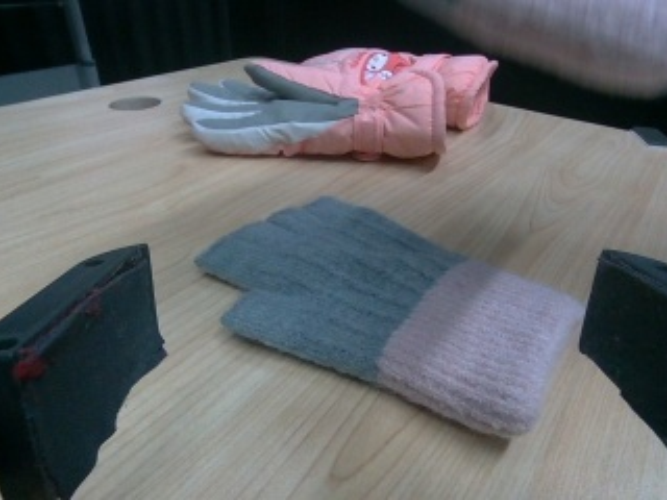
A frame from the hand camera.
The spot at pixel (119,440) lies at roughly 14.1 centimetres from the camera.
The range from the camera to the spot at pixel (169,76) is 54.0 centimetres.
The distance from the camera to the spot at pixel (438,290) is 18.1 centimetres.
